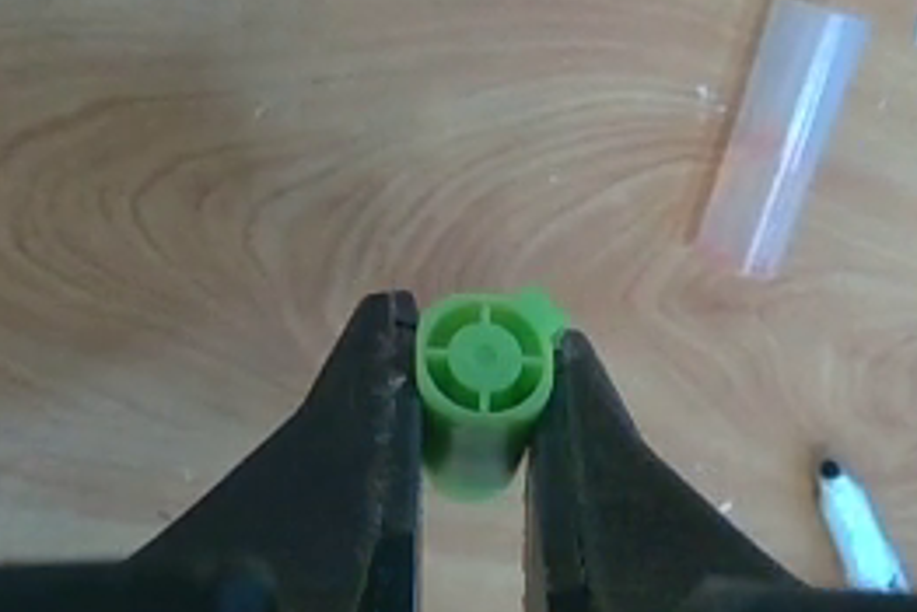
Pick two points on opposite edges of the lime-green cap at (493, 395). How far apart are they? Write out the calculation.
Physical size ≈ 1.1 cm
Edges: (421, 395), (551, 395)
Size in pixels = 551 - 421 = 130 px
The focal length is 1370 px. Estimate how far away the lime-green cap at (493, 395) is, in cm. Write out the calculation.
Distance from the camera = focal length · physical size / size in pixels = 1370 · 1.1 / 130 = 11.6 cm
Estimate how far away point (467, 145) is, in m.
0.165
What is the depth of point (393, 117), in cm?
15.7
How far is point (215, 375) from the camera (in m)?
0.155
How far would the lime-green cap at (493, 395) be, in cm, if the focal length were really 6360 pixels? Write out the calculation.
Distance from the camera = focal length · physical size / size in pixels = 6360 · 1.1 / 130 = 53.8 cm
